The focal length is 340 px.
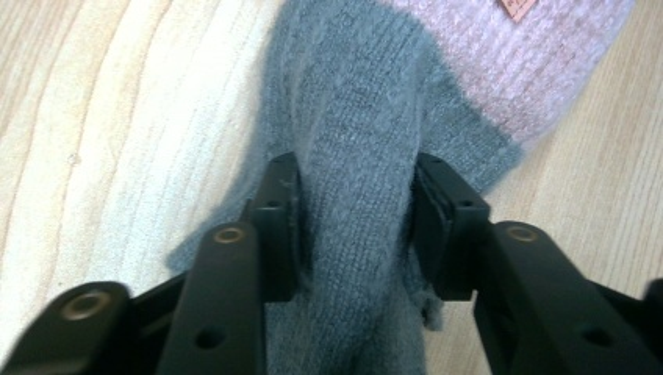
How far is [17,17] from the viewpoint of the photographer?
0.12 metres

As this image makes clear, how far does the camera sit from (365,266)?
3.10 inches

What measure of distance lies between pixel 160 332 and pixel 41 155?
0.09 meters

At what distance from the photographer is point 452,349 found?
113 millimetres

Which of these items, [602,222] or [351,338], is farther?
[602,222]

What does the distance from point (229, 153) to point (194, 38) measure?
4.3 centimetres

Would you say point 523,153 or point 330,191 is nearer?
point 330,191

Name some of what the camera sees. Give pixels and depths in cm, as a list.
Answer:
- grey knit (352, 117): 8.2 cm

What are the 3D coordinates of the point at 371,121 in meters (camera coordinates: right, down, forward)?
(0.010, -0.016, 0.082)

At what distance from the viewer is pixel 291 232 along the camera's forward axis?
0.08 metres

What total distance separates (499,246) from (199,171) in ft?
0.30

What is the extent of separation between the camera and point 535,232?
2.82 inches

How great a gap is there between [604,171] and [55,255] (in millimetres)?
191

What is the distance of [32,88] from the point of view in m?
0.11

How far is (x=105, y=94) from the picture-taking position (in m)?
0.12

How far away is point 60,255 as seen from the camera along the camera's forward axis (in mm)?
110

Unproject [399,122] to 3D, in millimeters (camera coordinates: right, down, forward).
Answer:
(17, -16, 84)
